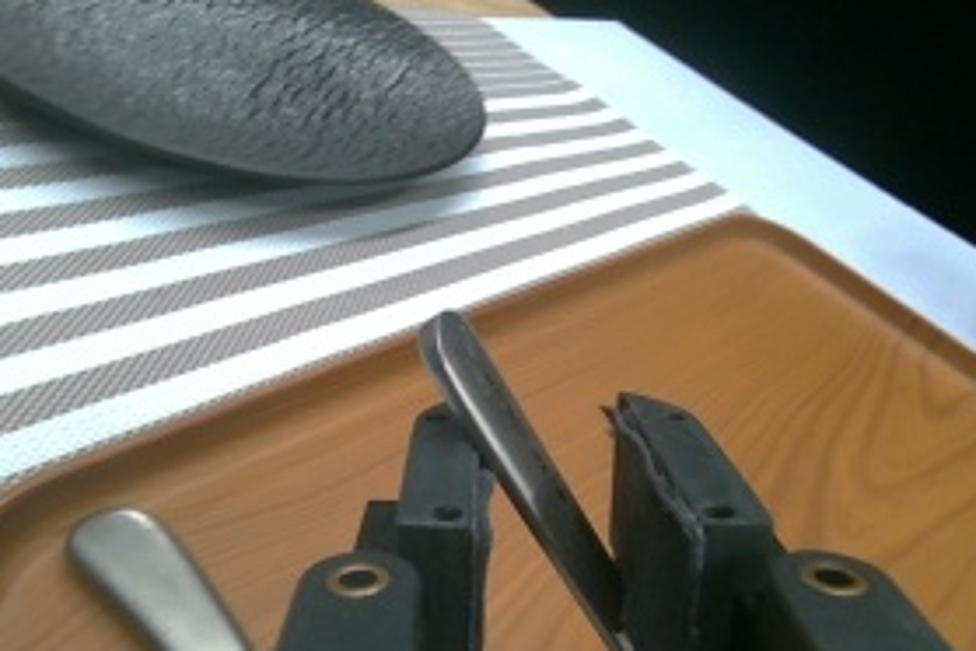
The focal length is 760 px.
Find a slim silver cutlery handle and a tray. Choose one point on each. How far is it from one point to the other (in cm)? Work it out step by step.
Slim silver cutlery handle: at (127, 551), depth ≈ 14.8 cm
Tray: at (914, 463), depth ≈ 27.5 cm
Difference in the image plane ≈ 22.9 cm
Depth difference = 27.5 - 14.8 = 12.7 cm
Distance = √(difference in the image plane² + depth difference²) = √(22.9² + 12.7²) = 26.2 cm
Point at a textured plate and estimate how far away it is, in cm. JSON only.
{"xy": [295, 89], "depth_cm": 31.6}
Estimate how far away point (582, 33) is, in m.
0.553
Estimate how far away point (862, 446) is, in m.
0.272
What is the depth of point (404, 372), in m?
0.217
